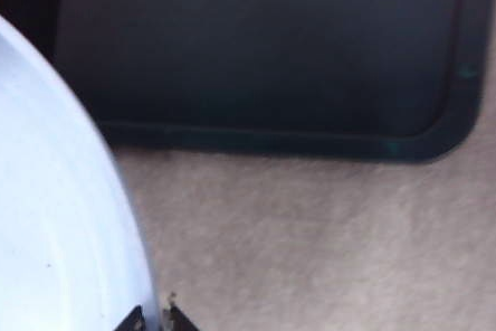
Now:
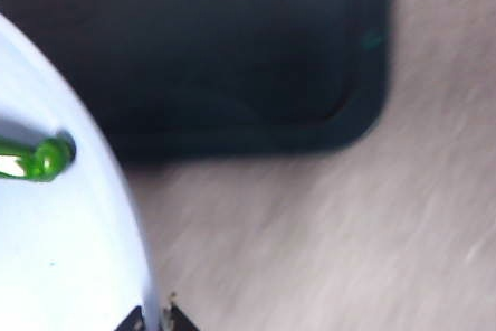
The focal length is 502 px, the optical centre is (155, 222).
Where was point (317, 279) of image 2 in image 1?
[388, 274]
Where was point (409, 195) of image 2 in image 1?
[482, 209]
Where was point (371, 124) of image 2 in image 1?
[458, 143]
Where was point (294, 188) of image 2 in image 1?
[377, 191]
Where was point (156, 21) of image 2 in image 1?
[272, 31]
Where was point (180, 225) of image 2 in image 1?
[264, 212]
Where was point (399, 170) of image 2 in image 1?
[476, 187]
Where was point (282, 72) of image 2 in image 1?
[382, 89]
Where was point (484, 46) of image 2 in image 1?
out of view
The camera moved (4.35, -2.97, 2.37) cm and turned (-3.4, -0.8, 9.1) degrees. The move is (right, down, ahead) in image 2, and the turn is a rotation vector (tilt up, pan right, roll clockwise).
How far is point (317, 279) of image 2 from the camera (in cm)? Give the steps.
In image 1: (388, 274)
Lens distortion: small
Without the rotation = (388, 274) rotated by (3.4, 0.8, -9.1) degrees = (399, 206)
Disparity in x = 399 − 317 = 82 px
Pixels from centre = 399 − 155 = 244 px
Depth = (focal length × move right − pixels from centre × move ahead) / disparity = (502 × 4.35 − 244 × 2.37) / 82 = (2183.7 − 578.28) / 82 = 1605.42 / 82 = 19.6 cm
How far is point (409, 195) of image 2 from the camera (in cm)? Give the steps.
In image 1: (482, 209)
Lens distortion: small
Without the rotation = (482, 209) rotated by (3.4, 0.8, -9.1) degrees = (486, 126)
Disparity in x = 486 − 409 = 77 px
Pixels from centre = 486 − 155 = 331 px
Depth = (focal length × move right − pixels from centre × move ahead) / disparity = (502 × 4.35 − 331 × 2.37) / 77 = (2183.7 − 784.47) / 77 = 1399.23 / 77 = 18.2 cm
